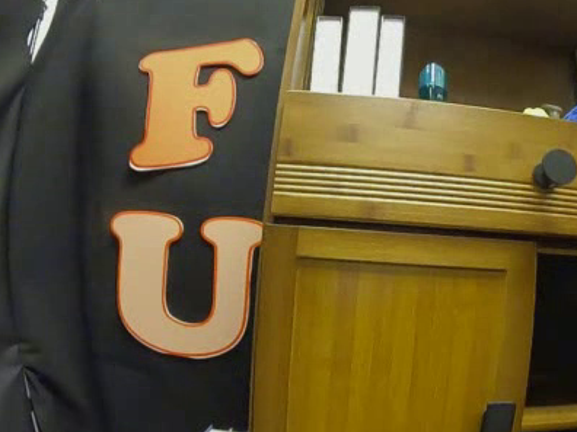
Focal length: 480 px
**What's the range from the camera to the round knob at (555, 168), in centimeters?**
Roughly 40.4 cm.

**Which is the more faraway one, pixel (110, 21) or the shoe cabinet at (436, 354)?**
Pixel (110, 21) is farther.

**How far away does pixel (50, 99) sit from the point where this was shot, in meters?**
0.954 m from the camera.

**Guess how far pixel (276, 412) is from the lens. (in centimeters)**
It's 42.6 cm away.

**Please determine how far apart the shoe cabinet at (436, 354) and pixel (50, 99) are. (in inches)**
39.2 in

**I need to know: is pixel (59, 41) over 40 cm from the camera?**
yes

